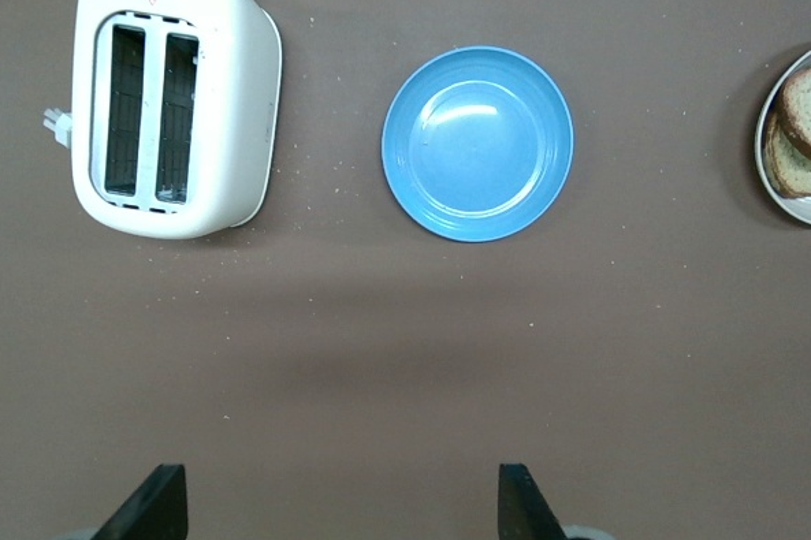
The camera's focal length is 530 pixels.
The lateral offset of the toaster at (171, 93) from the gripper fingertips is 158mm to the left.
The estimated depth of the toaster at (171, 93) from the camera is 427mm.
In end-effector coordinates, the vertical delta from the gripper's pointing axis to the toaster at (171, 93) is 186mm up.
